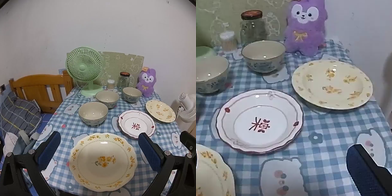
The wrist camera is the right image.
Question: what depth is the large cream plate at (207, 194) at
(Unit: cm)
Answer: Around 28.7 cm.

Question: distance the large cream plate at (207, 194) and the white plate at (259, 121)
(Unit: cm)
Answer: Around 18.9 cm.

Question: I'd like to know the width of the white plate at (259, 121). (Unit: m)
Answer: Around 0.173 m.

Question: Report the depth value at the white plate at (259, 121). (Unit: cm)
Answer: Around 41.9 cm.

